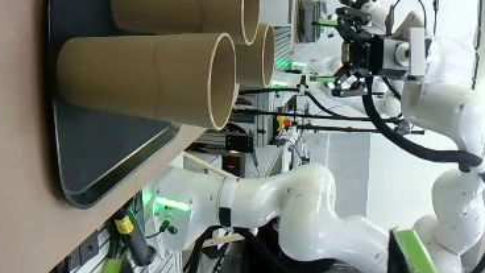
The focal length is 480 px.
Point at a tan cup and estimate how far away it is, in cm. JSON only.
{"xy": [169, 77], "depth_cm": 38.8}
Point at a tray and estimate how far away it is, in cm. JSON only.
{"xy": [99, 148], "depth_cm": 50.8}
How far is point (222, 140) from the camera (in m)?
2.60
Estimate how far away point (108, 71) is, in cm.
40.3
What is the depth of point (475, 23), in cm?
344.6
